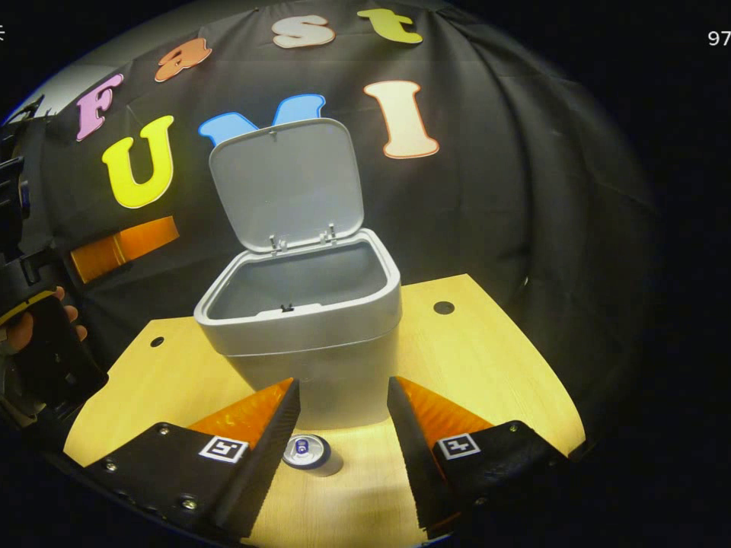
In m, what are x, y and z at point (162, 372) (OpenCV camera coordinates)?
(-0.483, 0.269, 0.386)

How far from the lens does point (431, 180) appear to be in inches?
24.77

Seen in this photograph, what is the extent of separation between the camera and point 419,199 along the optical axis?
2.132ft

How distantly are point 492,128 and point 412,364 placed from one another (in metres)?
0.763

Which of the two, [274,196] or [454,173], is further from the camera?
[454,173]

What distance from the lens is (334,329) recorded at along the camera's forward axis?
18.5cm

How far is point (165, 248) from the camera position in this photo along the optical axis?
53.2 cm

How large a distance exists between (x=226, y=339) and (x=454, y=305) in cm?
53.4

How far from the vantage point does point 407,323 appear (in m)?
0.545

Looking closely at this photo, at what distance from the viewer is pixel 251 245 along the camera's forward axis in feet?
1.055

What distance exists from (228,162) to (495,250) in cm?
76.9

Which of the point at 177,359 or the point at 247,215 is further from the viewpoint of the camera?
the point at 177,359

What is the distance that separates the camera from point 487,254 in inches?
28.68

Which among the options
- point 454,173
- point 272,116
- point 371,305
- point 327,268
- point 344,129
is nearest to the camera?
point 371,305

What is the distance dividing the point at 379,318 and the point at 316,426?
0.246m

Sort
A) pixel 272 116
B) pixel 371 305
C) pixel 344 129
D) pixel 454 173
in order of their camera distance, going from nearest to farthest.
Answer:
pixel 371 305 < pixel 344 129 < pixel 272 116 < pixel 454 173

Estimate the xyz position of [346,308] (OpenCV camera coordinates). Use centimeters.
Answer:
(-1.4, 2.9, 17.9)

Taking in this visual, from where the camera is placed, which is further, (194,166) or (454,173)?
(454,173)

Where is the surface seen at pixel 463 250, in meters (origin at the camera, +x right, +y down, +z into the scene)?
(0.312, -0.084, 0.730)

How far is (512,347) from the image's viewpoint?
0.421 m

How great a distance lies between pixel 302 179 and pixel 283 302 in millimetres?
219

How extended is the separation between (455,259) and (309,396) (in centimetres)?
65.6

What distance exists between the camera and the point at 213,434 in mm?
63
